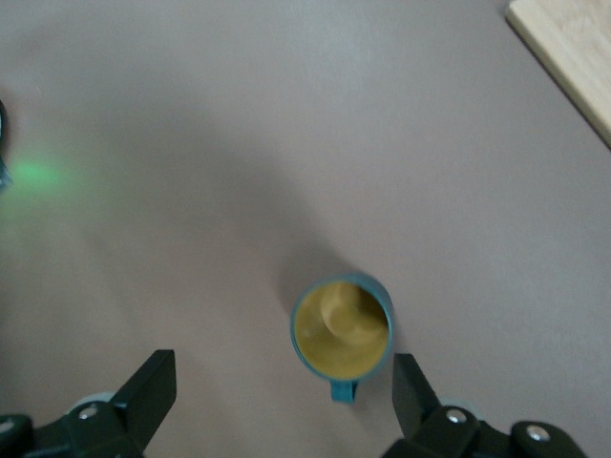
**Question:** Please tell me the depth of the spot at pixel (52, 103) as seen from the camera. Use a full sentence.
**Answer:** Looking through the camera, the spot at pixel (52, 103) is about 49.4 centimeters away.

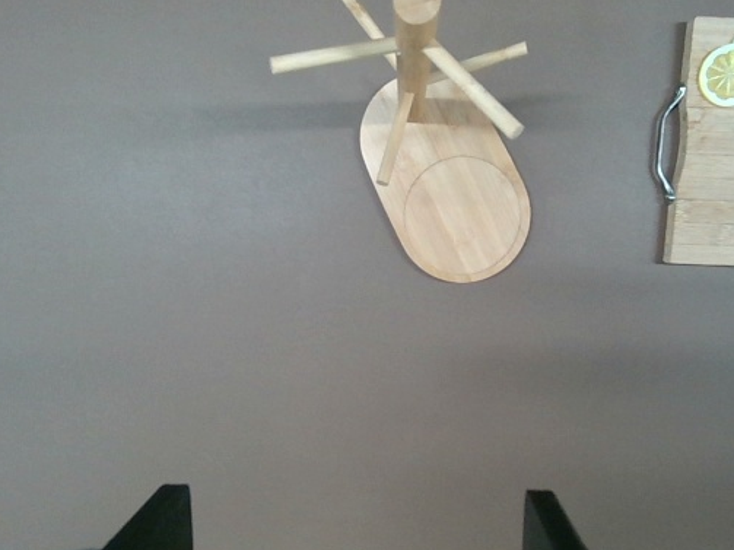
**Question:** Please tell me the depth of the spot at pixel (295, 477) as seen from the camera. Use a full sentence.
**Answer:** Looking through the camera, the spot at pixel (295, 477) is about 62.0 centimeters away.

